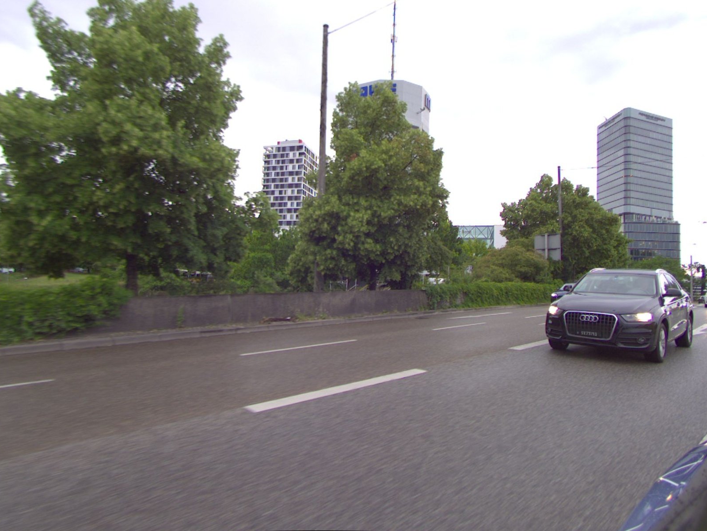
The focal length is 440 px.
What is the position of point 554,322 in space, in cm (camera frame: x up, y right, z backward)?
(-102, 376, -856)

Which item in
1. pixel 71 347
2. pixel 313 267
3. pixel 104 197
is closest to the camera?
pixel 71 347

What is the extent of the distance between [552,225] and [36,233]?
38.0 m

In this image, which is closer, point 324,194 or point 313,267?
point 324,194

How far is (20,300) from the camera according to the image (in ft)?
28.2

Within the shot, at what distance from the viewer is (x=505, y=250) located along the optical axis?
31.0 m

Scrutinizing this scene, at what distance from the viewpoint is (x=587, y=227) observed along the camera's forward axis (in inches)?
1507

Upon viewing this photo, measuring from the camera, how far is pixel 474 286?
21.6 m

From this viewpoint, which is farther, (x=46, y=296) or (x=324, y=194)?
(x=324, y=194)

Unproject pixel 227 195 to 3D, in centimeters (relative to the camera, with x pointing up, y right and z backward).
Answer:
(195, -366, -1246)

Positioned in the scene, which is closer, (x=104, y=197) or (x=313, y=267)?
(x=104, y=197)

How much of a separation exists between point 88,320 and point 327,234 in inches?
345

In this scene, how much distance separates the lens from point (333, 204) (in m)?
16.2

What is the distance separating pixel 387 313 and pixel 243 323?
583 cm

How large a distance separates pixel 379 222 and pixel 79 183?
1000cm

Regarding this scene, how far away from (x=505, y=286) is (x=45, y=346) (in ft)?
68.8

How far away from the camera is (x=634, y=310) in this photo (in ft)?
25.2

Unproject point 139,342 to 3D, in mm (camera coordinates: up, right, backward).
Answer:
(-1664, -4822, -9579)

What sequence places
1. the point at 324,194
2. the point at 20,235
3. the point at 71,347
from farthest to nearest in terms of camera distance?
the point at 324,194
the point at 20,235
the point at 71,347

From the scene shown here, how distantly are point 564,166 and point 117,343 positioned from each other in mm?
40139

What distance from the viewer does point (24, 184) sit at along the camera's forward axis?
9342 mm

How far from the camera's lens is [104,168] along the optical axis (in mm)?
10100

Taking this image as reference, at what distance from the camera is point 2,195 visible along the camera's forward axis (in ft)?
28.5
